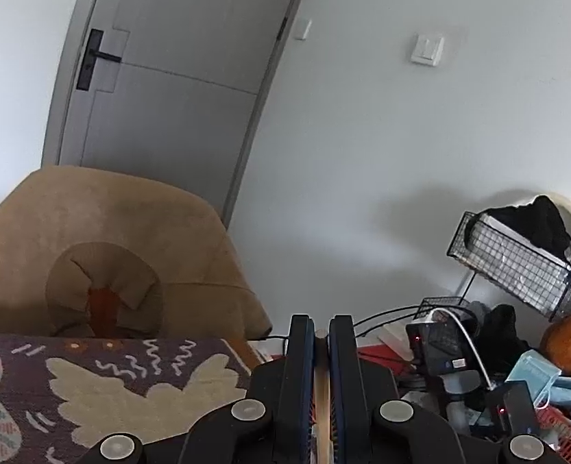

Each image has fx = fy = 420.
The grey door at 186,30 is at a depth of 1.49 meters.
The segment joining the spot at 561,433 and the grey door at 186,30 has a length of 1.70 meters.
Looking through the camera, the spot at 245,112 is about 1.78 meters away.
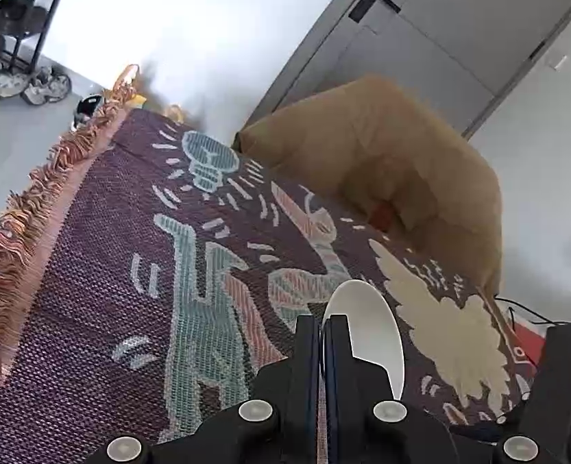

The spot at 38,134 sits 1.35 meters from the camera.
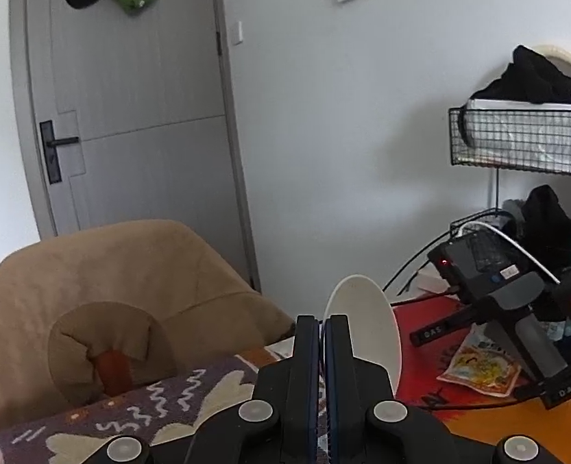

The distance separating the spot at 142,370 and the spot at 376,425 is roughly 0.63 meters.
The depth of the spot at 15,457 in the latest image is 0.36 meters.
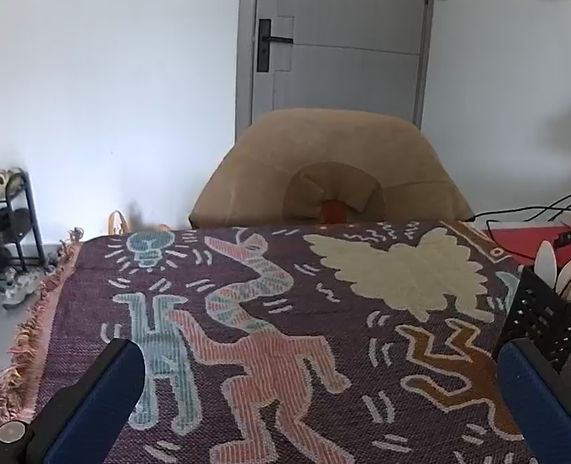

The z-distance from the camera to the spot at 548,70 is 1.04 meters.
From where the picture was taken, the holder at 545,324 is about 0.34 meters away.
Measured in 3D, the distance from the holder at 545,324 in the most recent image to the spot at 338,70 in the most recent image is 1.65 meters.
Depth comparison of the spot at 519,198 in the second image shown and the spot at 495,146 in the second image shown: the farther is the spot at 495,146 in the second image shown.
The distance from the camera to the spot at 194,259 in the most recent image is 0.61 meters.
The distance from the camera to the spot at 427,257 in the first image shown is 1.00 meters.
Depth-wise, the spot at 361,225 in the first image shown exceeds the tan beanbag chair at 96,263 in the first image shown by 0.54 meters.
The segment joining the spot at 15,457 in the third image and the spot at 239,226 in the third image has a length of 1.54 meters.
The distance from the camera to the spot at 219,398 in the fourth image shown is 0.38 meters.
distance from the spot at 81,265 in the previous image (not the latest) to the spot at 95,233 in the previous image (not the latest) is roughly 0.06 meters
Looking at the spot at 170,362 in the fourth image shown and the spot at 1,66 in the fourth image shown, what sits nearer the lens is the spot at 170,362 in the fourth image shown.
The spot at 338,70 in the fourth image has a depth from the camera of 1.78 meters.
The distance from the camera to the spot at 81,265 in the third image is 0.63 meters.
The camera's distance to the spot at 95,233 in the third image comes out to 0.66 meters.
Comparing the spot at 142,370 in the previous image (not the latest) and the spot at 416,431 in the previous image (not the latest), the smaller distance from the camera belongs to the spot at 416,431 in the previous image (not the latest).
